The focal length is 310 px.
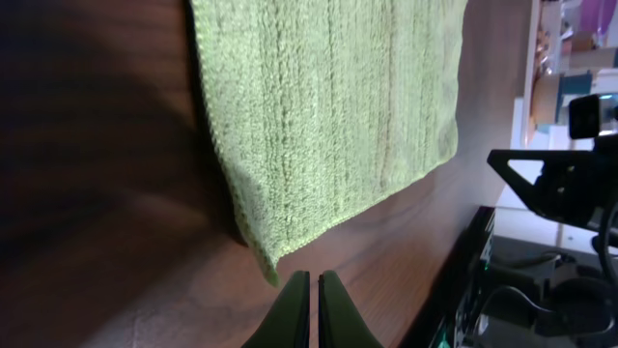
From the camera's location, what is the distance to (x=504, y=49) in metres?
0.557

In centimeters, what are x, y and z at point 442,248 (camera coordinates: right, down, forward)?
(14.9, 8.4, 35.4)

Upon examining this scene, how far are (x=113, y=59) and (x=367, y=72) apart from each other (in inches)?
4.97

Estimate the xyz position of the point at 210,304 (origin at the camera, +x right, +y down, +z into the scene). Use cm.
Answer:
(-3.5, 4.4, 10.7)

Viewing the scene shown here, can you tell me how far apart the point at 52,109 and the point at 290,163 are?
0.077 metres

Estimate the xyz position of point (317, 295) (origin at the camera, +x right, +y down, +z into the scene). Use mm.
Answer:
(3, 61, 160)

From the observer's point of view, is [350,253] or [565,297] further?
[565,297]

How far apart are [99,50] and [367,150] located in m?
0.134

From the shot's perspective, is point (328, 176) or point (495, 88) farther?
point (495, 88)

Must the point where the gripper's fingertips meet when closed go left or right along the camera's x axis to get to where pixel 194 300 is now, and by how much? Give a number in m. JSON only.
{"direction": "left", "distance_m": 0.037}

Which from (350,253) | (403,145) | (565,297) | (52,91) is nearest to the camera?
(52,91)

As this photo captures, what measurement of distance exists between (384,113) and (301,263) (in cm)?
10.2

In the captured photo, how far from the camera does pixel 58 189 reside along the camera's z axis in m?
0.070

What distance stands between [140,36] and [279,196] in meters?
0.070

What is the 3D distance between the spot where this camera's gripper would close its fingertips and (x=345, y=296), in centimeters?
2.2

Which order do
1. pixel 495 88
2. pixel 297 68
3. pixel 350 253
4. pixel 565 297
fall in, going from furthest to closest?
pixel 495 88
pixel 565 297
pixel 350 253
pixel 297 68

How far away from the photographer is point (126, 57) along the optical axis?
0.078 meters

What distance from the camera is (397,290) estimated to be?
253mm

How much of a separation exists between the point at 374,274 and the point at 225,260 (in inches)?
5.19

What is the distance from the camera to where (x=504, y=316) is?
1.166 feet

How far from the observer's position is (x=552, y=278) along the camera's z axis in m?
0.346

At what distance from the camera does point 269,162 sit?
0.396 feet

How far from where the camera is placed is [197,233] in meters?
0.100

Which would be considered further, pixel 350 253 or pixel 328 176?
pixel 350 253

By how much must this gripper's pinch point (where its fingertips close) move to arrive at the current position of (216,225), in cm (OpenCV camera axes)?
(-3.1, -1.7, 1.0)

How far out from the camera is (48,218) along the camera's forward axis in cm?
6.9

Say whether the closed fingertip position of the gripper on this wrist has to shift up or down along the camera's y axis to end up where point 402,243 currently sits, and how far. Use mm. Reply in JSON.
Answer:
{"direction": "down", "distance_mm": 21}
